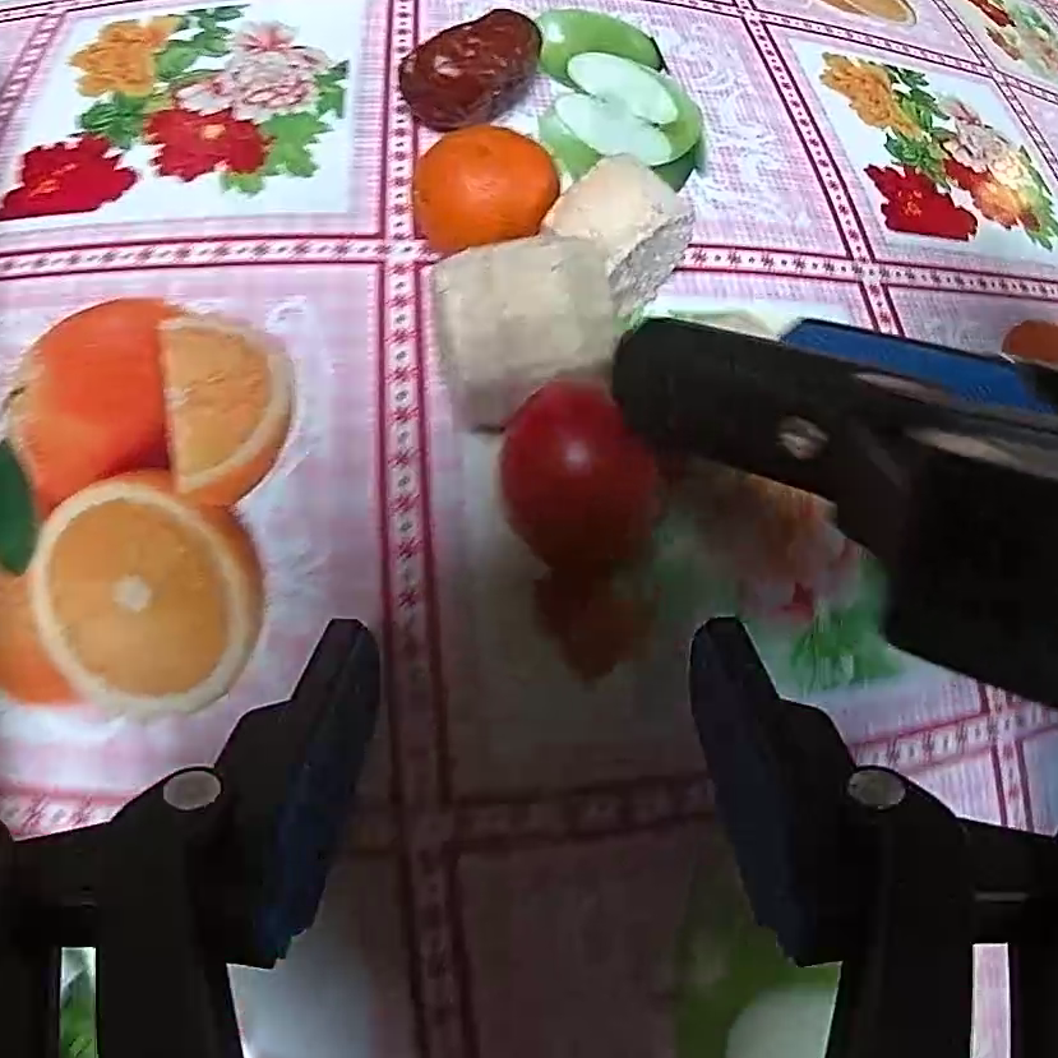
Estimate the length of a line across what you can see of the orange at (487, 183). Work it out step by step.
True size: about 3.1 cm
Edge pixels: (414, 200), (556, 168)
Size in pixels = sqrt((556 - 414)^2 + (200 - 168)^2) = 146 px
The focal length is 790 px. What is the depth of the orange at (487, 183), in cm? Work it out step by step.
Depth = focal length * true size / size in pixels = 790 * 3.1 / 146 = 16.8 cm
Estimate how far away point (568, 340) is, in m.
0.131
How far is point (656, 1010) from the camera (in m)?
0.109
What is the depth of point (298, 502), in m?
0.143
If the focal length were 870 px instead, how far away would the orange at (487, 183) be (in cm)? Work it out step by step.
Depth = focal length * true size / size in pixels = 870 * 3.1 / 146 = 18.5 cm
